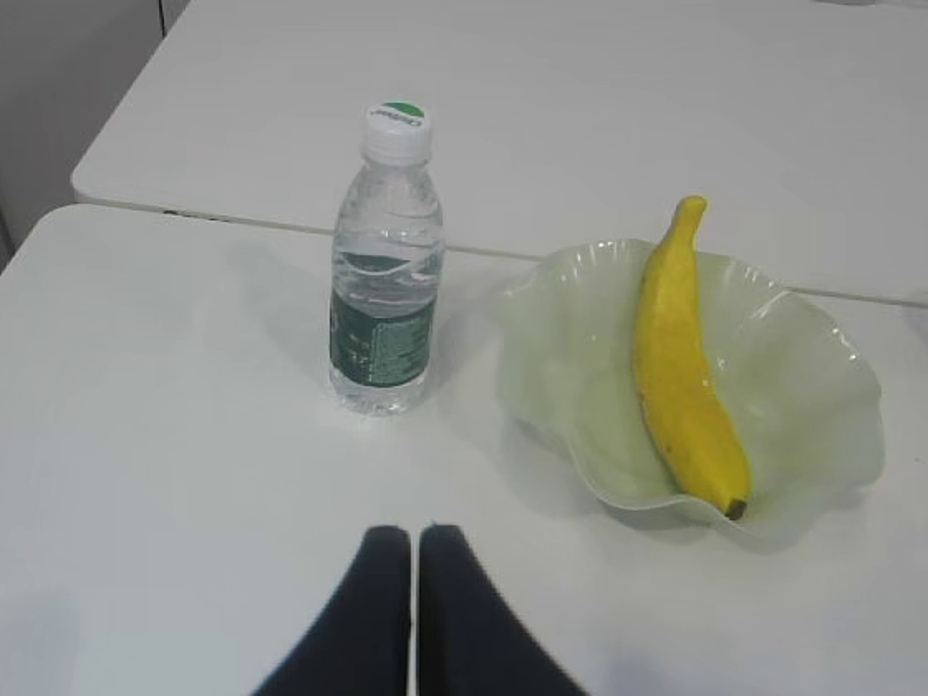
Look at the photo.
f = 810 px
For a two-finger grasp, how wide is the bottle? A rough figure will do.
about 5 centimetres

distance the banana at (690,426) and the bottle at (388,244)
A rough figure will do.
about 19 centimetres

